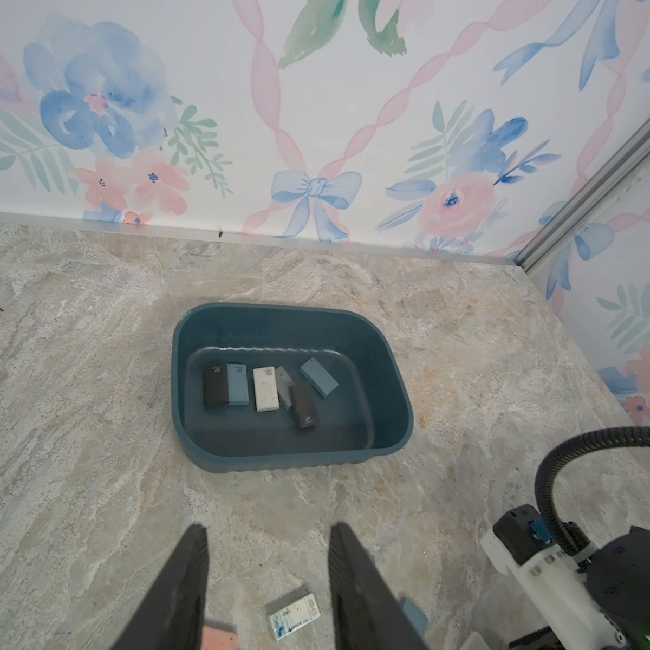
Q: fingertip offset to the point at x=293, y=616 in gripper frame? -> Head 0.018 m to the right, 0.244 m down and 0.106 m forward.
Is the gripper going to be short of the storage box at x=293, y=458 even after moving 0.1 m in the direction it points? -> yep
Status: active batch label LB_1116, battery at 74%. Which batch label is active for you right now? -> The active batch label is LB_1116.
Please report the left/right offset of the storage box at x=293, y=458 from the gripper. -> Estimate: 0.019 m to the right.
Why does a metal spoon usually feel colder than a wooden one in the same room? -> Metal conducts heat away from your hand faster than wood does.
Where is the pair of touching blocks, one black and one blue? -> Inside the teal bin
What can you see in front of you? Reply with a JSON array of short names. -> ["dark teal bin", "small rectangular blocks", "marbled surface", "floral patterned panels", "gripper fingers", "black ribbed cable"]
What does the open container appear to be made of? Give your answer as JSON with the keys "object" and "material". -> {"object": "open container", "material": "plastic"}
